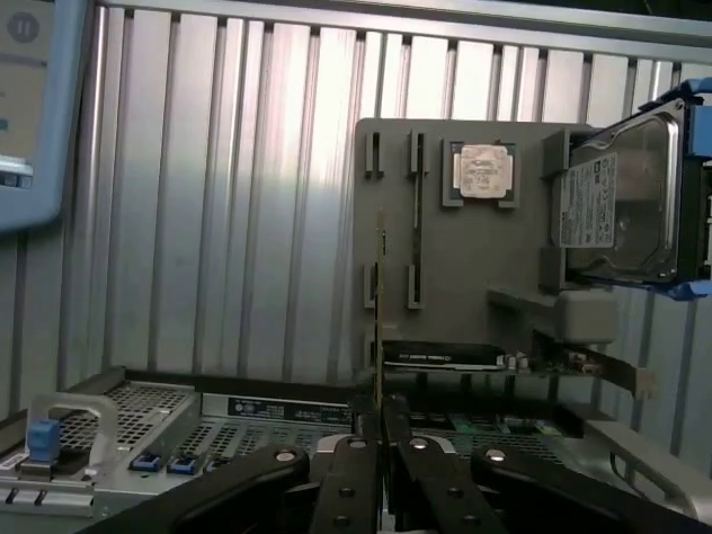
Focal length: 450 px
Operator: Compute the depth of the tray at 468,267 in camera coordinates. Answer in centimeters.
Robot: 38.0 centimeters
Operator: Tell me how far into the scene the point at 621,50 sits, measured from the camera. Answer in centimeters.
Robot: 38.7 centimeters
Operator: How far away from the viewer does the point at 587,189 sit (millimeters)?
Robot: 318 millimeters
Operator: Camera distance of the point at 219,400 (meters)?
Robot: 0.373 meters
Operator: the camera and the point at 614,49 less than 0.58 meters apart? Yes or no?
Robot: Yes
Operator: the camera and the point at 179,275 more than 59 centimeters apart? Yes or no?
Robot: No
